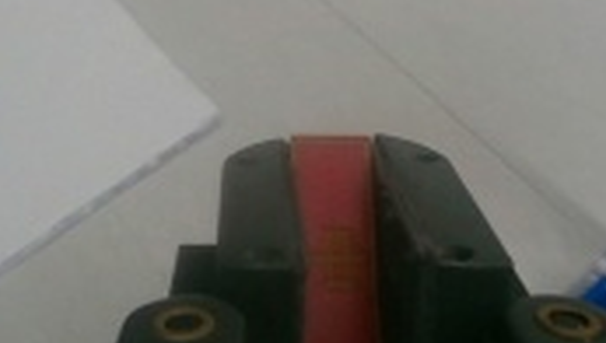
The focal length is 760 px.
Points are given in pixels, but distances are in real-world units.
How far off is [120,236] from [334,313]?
11.8 centimetres

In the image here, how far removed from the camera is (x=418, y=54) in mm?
227

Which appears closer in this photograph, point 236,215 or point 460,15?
point 236,215

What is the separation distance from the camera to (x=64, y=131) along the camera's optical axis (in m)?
0.21

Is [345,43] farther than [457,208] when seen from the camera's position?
Yes

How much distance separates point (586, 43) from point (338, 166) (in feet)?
0.48

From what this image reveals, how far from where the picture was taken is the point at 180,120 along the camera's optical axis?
0.22 meters

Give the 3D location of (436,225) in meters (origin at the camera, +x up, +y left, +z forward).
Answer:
(-0.006, -0.015, 0.085)

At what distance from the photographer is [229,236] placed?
85mm

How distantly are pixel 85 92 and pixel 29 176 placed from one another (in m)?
0.03

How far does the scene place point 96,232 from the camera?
0.20 metres

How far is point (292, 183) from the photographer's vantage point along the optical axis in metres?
0.10

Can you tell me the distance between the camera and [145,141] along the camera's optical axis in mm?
212

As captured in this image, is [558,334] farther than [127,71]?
No

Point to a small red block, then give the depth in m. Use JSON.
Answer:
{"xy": [338, 302], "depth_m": 0.094}

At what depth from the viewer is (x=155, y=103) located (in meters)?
0.22

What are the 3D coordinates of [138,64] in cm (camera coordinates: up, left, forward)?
(3.2, 5.0, 22.6)

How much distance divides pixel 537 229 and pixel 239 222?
0.13m
